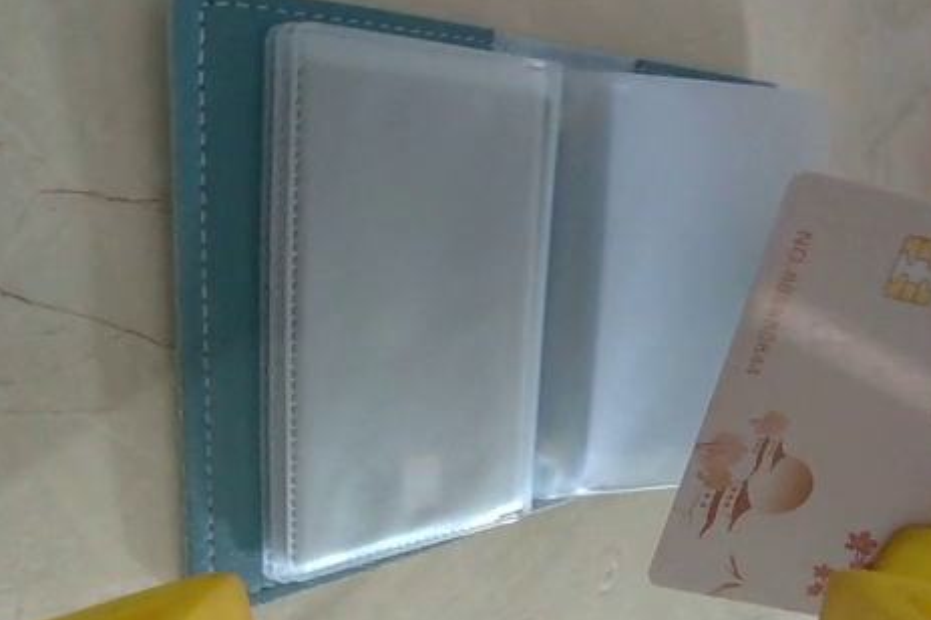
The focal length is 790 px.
Question: Hooking the credit card located at (871, 397) and towing it rightward across the picture would take it which way, away from the centre or toward the centre?
Answer: away from the centre

Question: Of the two upright gridlines in a rule-of-thirds overlay, which one, left or right, is more distant from the credit card located at (871, 397)?
Answer: left

